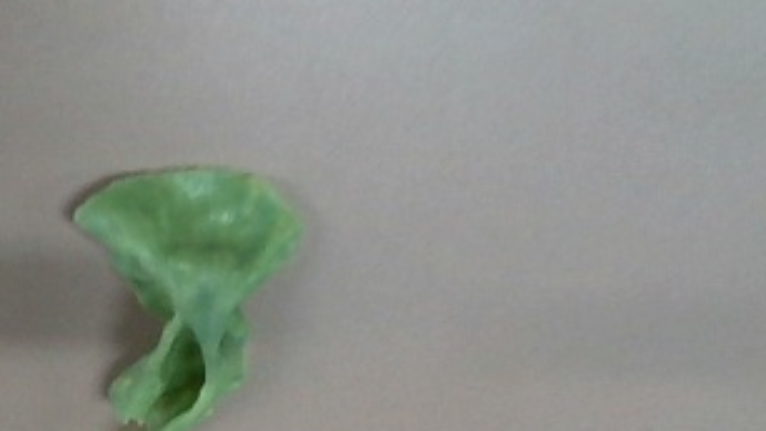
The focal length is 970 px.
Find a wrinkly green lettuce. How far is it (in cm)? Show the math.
Position in the image: (196, 239)
Endpoints: (182, 171), (207, 416)
Size in the image = √((207 − 182)² + (416 − 171)²) = 246 px
Actual size ≈ 9.2 cm
Depth = focal length × actual size / size in the image = 970 × 9.2 / 246 = 36.3 cm
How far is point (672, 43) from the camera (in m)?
0.344
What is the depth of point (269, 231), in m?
0.345
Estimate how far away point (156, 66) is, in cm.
33.0
